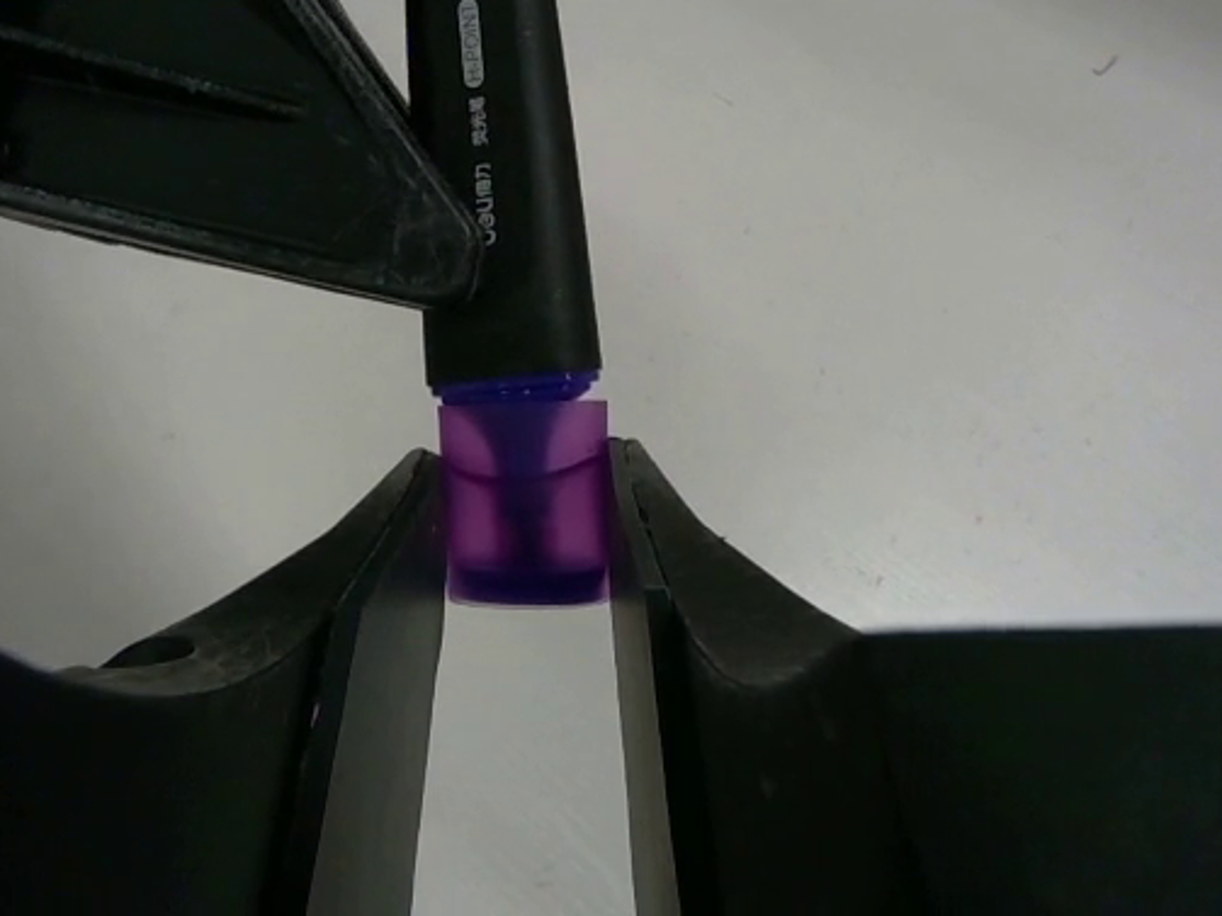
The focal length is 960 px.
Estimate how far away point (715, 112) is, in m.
0.492
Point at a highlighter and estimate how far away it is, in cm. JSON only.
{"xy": [513, 355], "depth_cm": 14.0}
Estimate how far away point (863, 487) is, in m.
0.394
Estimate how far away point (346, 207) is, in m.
0.141
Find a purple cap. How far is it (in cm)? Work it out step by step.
Pixel: (523, 477)
Endpoints: (524, 402), (524, 603)
Size in pixels = 603 - 402 = 201 px
Real size: about 2.9 cm
Distance from the camera = focal length * real size / size in pixels = 960 * 2.9 / 201 = 13.9 cm
